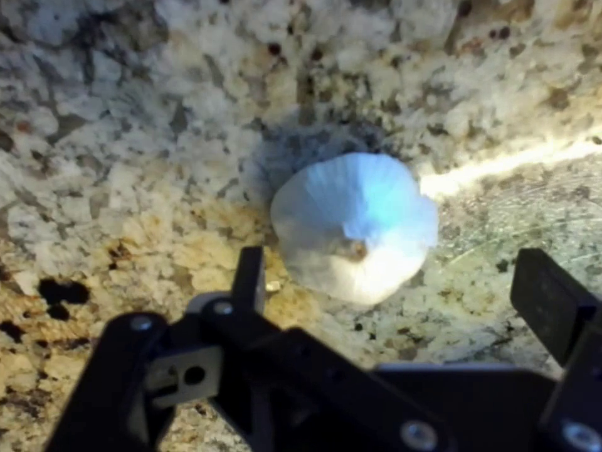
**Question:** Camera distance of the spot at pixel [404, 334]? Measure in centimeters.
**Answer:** 23.9 cm

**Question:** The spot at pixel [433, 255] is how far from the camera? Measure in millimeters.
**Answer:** 210 mm

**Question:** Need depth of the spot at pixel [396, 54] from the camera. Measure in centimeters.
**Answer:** 16.0 cm

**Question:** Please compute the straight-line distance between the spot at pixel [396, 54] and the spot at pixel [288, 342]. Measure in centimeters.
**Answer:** 11.2 cm

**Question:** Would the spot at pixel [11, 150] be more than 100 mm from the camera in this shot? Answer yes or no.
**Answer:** Yes

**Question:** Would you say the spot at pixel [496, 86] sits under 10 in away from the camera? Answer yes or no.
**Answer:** Yes

